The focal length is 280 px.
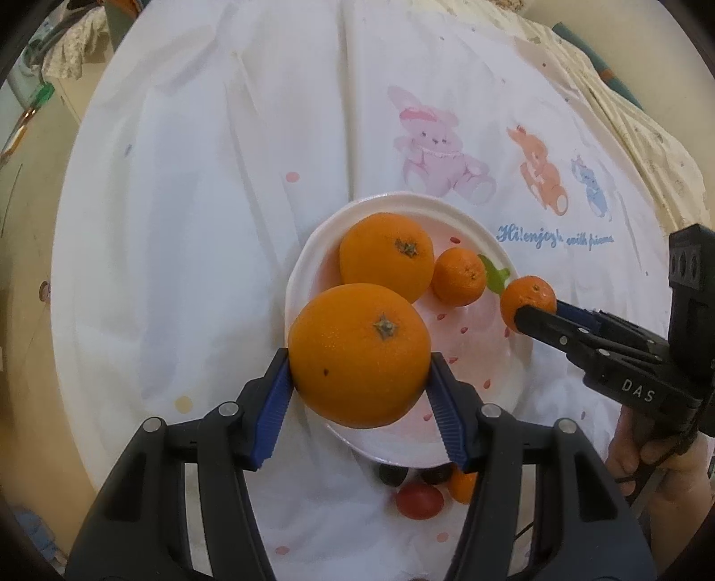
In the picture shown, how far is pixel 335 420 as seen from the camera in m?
0.100

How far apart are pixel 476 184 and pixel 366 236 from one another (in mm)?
161

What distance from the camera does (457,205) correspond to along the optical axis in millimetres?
237

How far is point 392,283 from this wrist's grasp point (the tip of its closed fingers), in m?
0.054

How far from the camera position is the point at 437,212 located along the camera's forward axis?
212 mm

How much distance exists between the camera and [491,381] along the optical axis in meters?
0.196

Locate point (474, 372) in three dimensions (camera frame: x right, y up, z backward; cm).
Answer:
(9.3, -7.0, -20.1)

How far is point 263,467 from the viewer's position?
13.5 centimetres

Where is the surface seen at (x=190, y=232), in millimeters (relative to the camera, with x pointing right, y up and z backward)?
(-111, 36, -155)

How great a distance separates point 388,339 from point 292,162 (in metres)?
0.164

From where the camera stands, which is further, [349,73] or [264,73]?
[349,73]

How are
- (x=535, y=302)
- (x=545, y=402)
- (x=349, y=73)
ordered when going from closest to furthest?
(x=535, y=302)
(x=545, y=402)
(x=349, y=73)

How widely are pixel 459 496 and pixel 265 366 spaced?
6.52 inches

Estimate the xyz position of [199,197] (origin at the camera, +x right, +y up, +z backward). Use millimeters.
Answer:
(-112, 63, -163)

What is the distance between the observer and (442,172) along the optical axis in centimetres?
24.2

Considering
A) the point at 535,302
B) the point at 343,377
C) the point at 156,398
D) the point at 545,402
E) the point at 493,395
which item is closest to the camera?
the point at 343,377

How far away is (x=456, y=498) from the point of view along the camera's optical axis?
0.148m

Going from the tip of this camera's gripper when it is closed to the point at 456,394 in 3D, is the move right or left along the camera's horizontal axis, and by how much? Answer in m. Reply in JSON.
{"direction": "right", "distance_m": 0.034}

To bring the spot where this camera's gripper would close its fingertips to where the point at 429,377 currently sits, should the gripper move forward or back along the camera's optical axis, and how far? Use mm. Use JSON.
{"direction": "back", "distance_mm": 25}

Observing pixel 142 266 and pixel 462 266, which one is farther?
pixel 462 266

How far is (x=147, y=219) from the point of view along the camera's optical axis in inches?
5.31

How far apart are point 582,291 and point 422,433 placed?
0.263m

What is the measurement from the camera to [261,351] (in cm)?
15.4

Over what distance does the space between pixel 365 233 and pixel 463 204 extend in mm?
128

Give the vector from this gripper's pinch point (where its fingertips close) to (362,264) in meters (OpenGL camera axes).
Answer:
(0.002, 0.048, -0.034)

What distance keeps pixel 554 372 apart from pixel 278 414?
0.876 ft

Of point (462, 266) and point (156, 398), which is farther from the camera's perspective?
point (462, 266)
